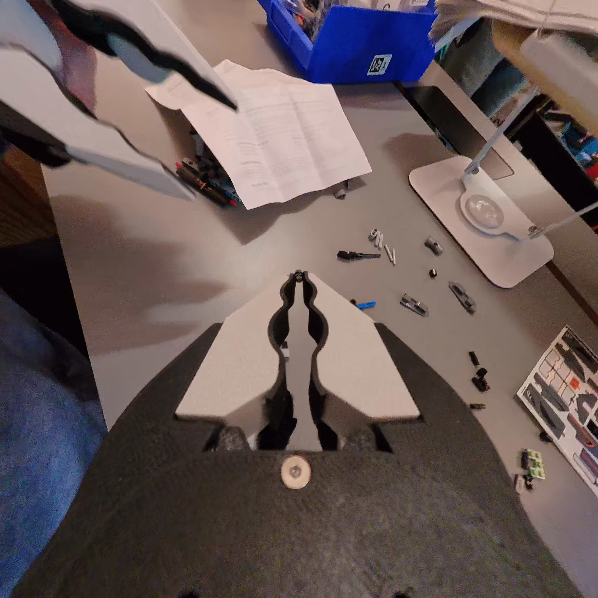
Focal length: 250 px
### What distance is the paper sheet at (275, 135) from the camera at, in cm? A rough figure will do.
It's 30 centimetres away.

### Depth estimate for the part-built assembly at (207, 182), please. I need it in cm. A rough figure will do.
Looks like 30 centimetres.

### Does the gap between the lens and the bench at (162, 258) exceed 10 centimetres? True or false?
true

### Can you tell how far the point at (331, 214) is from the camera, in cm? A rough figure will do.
33 centimetres.

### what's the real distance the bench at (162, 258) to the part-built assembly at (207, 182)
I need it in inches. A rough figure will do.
That's roughly 4 inches.

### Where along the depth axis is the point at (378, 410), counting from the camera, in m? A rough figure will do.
About 0.06 metres from the camera.

